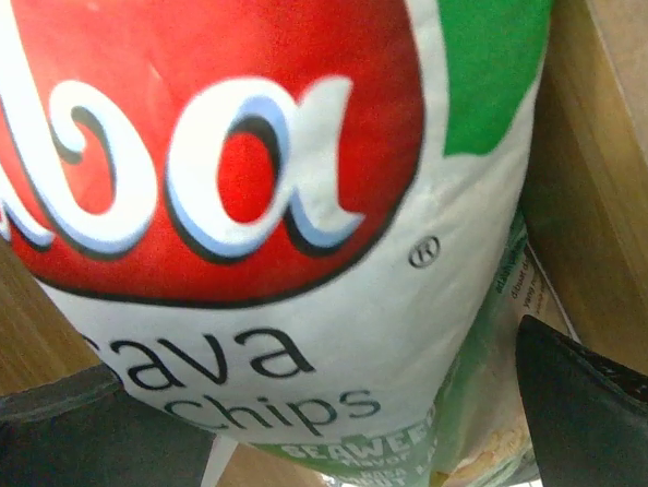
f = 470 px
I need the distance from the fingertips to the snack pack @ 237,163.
9.9cm.
